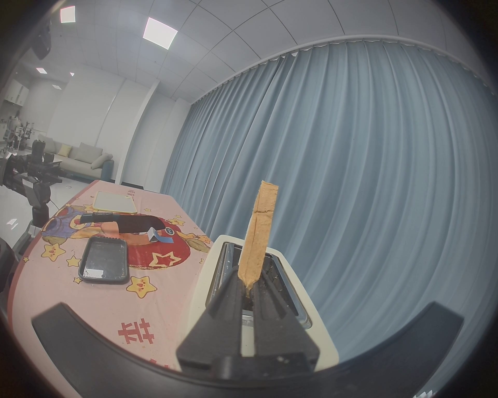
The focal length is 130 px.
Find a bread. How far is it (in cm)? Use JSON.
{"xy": [259, 231], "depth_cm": 8.5}
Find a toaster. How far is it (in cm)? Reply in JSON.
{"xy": [203, 296], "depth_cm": 9.6}
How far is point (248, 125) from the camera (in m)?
1.28
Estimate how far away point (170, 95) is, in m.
2.91
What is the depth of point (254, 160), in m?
1.13
